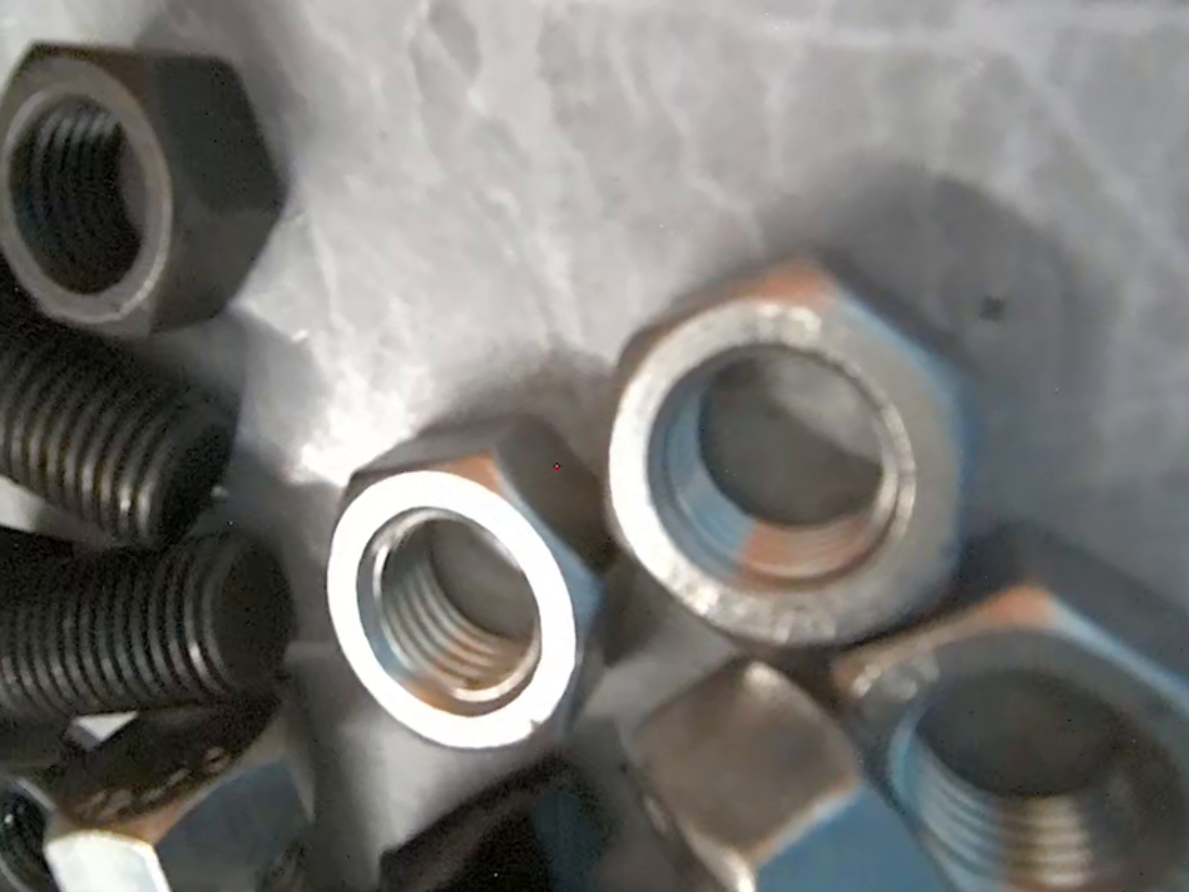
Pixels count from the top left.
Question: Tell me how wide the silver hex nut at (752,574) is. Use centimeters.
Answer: 2.3 centimetres

